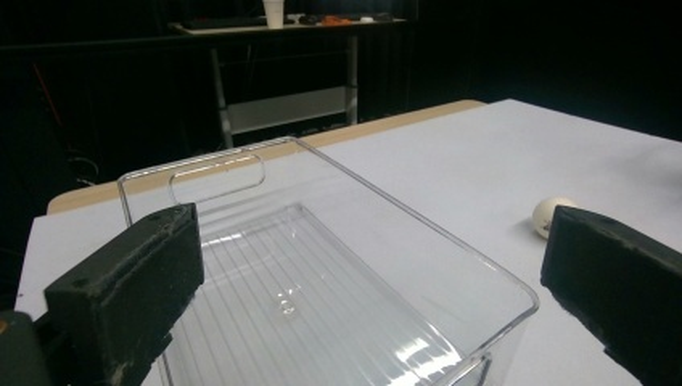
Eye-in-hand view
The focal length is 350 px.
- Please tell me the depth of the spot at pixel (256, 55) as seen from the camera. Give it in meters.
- ~1.724 m
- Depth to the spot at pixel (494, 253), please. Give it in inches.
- ~12.1 in
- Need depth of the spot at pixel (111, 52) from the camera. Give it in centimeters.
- ~99.8 cm
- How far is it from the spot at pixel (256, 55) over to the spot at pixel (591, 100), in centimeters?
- ~144.6 cm
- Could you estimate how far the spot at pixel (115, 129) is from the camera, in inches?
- ~53.8 in
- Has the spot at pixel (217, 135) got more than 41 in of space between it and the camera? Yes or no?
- Yes
